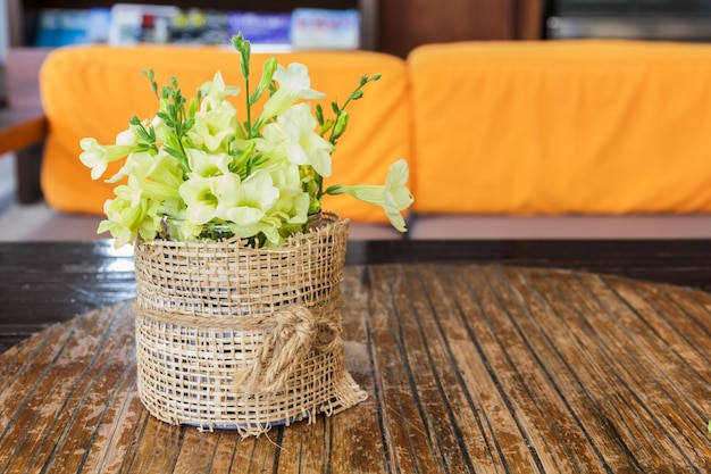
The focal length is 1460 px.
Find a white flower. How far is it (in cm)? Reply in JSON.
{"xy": [385, 193], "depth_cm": 75.7}
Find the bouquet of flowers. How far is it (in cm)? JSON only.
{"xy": [232, 161], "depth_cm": 73.1}
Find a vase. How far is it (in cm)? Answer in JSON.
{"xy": [243, 331], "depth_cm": 74.5}
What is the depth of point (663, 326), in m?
0.942
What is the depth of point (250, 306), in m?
0.742
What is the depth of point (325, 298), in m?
0.772
